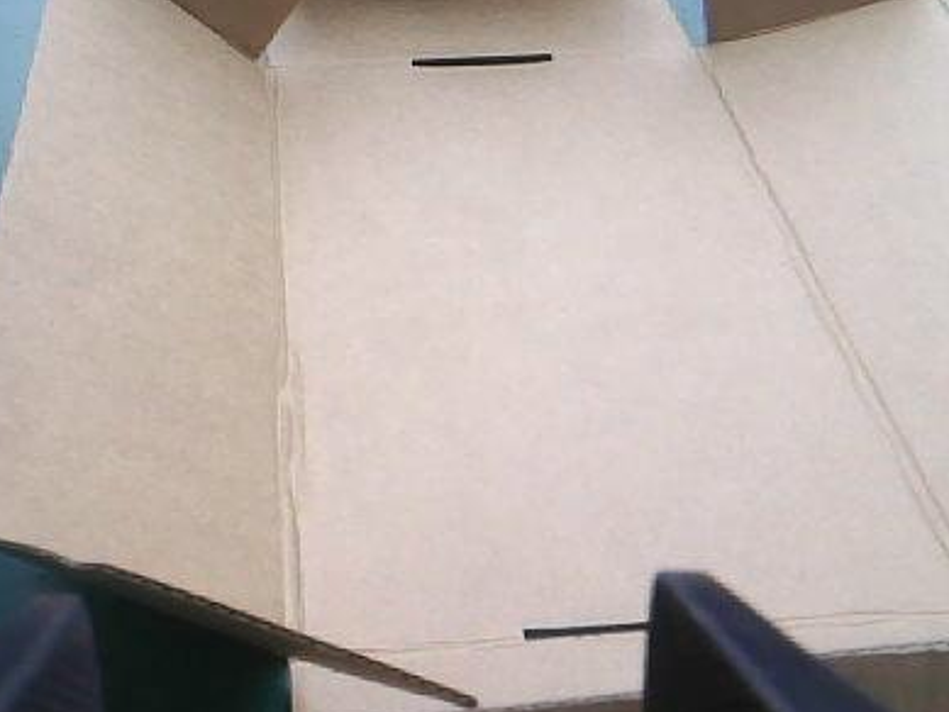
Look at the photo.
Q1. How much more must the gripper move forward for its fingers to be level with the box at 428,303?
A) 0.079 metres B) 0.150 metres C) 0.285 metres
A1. C

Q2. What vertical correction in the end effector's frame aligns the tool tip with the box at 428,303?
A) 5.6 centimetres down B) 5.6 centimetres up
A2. A

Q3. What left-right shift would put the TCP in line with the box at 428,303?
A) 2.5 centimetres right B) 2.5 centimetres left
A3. A

